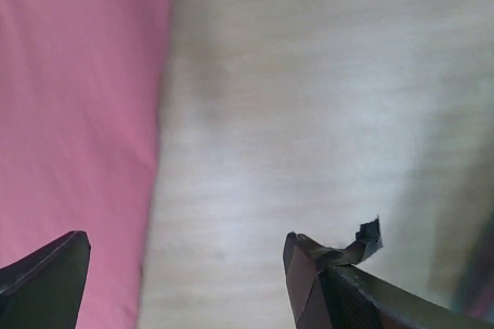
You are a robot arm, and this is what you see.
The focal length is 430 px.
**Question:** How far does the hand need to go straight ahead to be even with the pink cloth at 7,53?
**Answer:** 6 in.

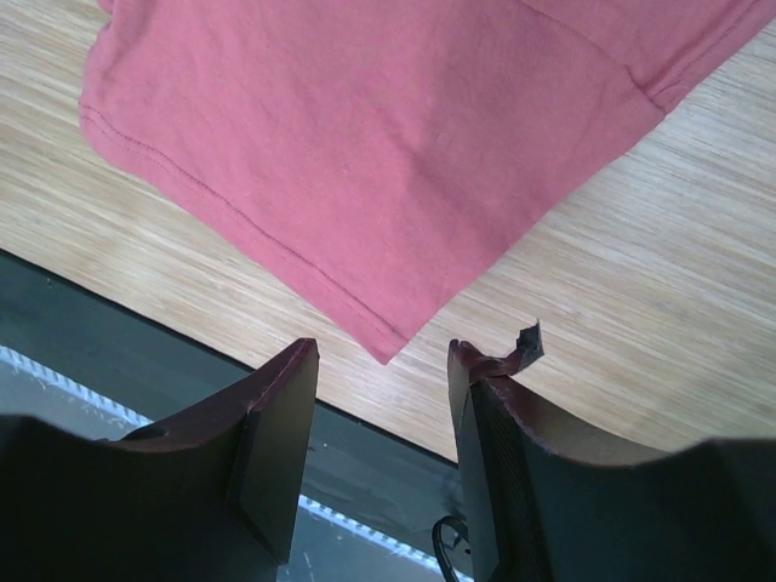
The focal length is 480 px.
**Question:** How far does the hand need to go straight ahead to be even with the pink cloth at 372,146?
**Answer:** 4 in.

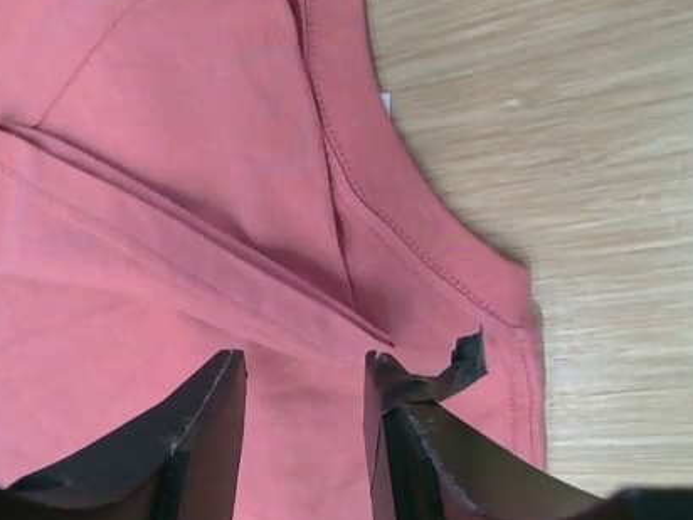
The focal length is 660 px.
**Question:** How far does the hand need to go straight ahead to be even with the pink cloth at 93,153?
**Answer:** 5 in.

